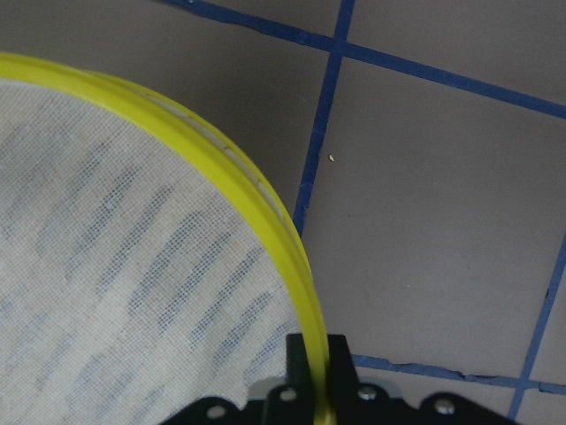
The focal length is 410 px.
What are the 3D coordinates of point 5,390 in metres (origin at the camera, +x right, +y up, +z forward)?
(-0.114, -0.073, 0.166)

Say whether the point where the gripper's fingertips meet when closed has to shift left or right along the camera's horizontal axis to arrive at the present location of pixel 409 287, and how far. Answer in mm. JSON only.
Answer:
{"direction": "right", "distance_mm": 90}

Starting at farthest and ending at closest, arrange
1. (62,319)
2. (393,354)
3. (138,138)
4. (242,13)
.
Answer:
(393,354) > (242,13) > (62,319) > (138,138)

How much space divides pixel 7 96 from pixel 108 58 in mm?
161

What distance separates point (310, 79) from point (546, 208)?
8.78 inches

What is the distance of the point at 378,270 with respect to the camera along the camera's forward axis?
33.3cm

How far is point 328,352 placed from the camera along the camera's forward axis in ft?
0.46

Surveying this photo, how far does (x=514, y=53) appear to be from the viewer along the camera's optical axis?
313 millimetres

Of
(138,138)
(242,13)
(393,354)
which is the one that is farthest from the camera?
(393,354)

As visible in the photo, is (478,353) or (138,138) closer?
(138,138)

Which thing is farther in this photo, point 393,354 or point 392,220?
point 393,354

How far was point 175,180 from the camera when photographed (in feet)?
0.48

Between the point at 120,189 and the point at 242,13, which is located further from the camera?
the point at 242,13

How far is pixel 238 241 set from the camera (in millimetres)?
153

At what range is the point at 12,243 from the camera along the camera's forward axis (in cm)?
15.2

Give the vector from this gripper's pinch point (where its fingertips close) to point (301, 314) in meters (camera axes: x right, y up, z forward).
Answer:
(-0.007, 0.025, -0.029)

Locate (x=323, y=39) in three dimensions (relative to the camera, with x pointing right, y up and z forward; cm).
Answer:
(2.7, 12.4, 29.5)

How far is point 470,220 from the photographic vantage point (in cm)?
33.4

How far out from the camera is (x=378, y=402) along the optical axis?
0.360ft

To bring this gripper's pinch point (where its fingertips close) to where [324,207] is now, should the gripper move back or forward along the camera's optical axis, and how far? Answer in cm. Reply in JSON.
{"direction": "forward", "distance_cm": 15.8}

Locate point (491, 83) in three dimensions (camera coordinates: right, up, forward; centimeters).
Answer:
(15.8, 9.9, 31.5)

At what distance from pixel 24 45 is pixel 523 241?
403mm

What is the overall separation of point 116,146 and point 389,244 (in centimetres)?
24.0

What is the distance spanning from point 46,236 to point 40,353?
50mm

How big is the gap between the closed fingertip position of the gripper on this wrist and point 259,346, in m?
0.02

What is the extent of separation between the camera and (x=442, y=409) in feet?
0.34

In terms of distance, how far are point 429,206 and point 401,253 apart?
0.142 ft
